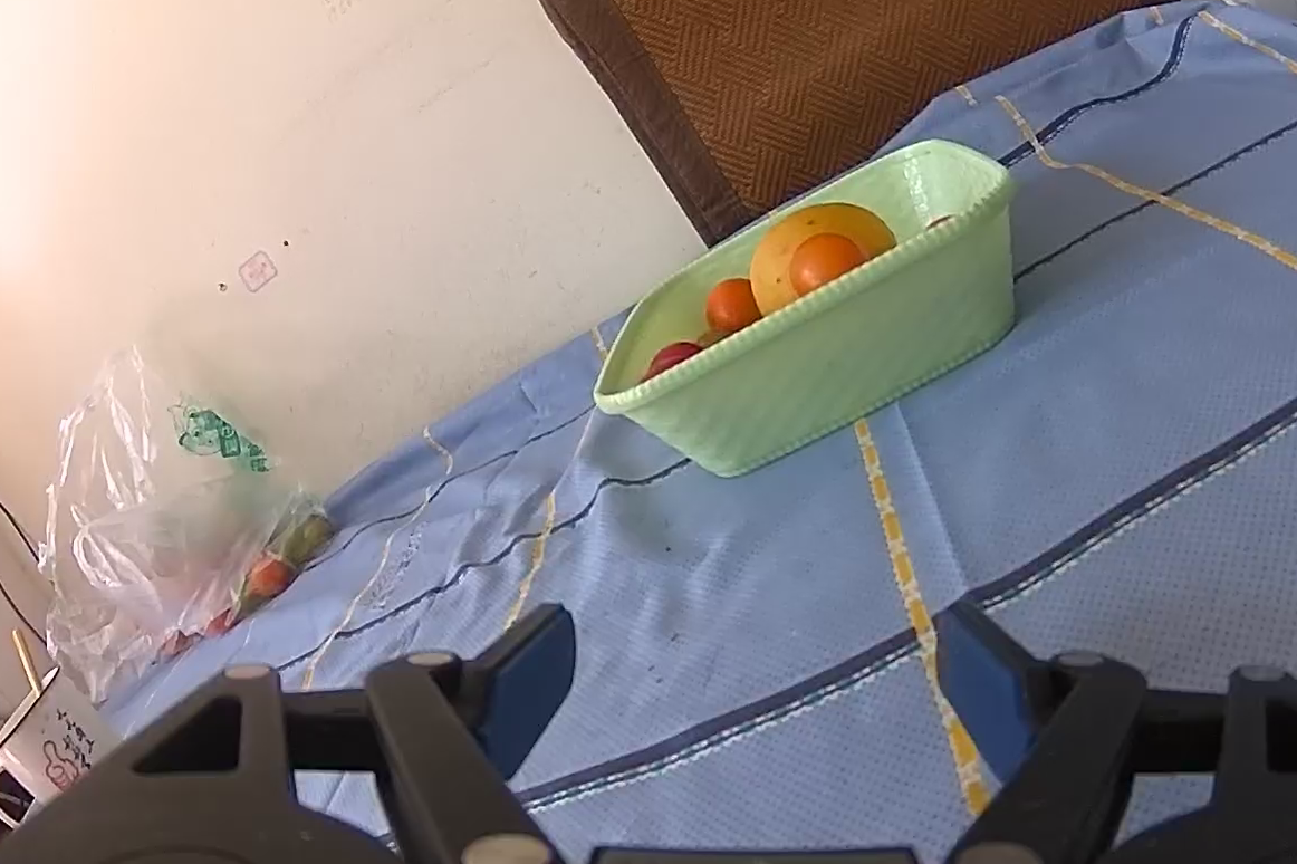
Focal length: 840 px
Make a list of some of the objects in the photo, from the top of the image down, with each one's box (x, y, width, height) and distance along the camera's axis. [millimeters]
light green plastic basket: [595, 141, 420, 335], 278 mm
orange fruit: [750, 202, 145, 114], 328 mm
red tomato: [788, 232, 77, 64], 288 mm
red tomato: [705, 277, 56, 59], 394 mm
clear plastic bag: [40, 348, 294, 354], 541 mm
red tomato: [246, 551, 50, 48], 578 mm

